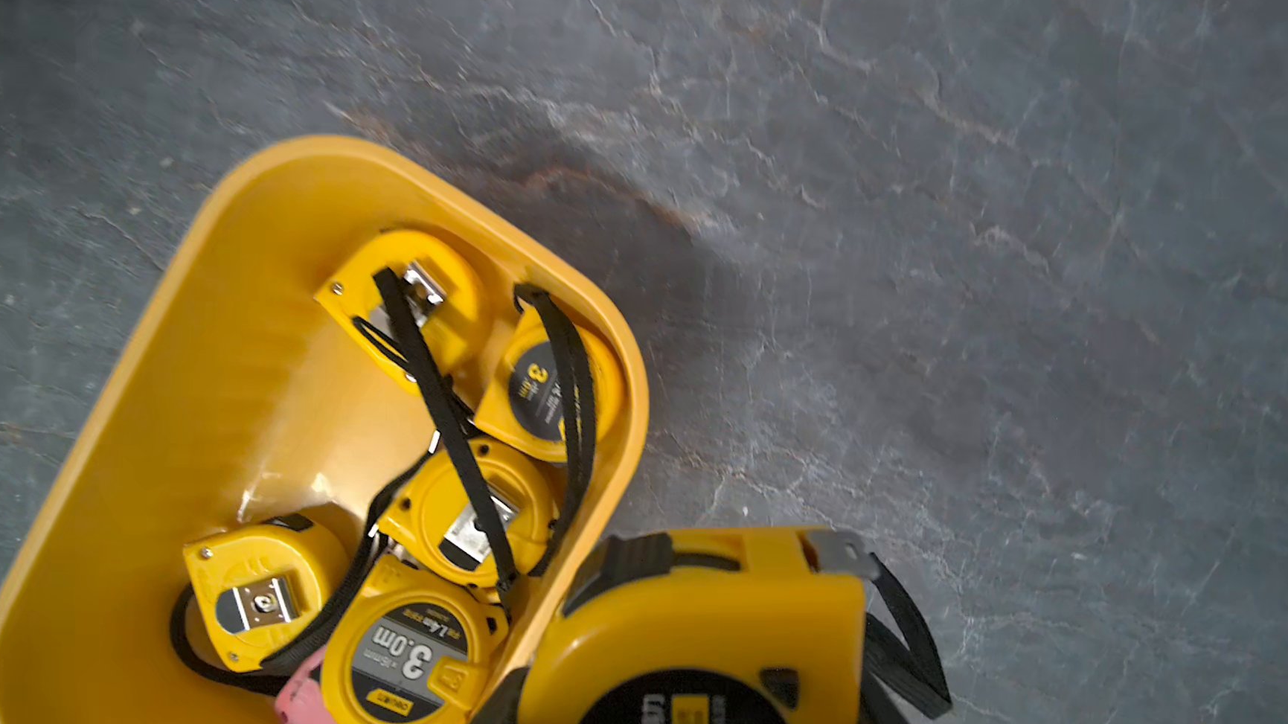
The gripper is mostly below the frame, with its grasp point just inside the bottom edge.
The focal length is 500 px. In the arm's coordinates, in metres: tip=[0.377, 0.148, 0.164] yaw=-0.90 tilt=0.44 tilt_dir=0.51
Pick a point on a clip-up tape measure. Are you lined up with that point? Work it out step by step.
Clip-up tape measure: pixel (443, 287)
Spot straight below the gripper: (687, 711)
Error right in the picture ~ -0.095 m
Error up in the picture ~ 0.102 m
Picture right, in the arm's axes = (cos(yaw), sin(yaw)) = (cos(-0.90), sin(-0.90)) = (0.622, -0.783)
Picture up, in the arm's axes = (-sin(yaw), cos(yaw)) = (0.783, 0.622)
Move = error right * picture right + error up * picture up = -0.095 * (0.622, -0.783) + 0.102 * (0.783, 0.622) = (0.021, 0.138) m
Goal = tip + move = (0.377, 0.148) + (0.021, 0.138) = (0.398, 0.286) m
Distance to move = sqrt(0.021**2 + 0.138**2) = 0.140 m
Lined up (within 0.02 m)? 0.140 >= 0.02, so no
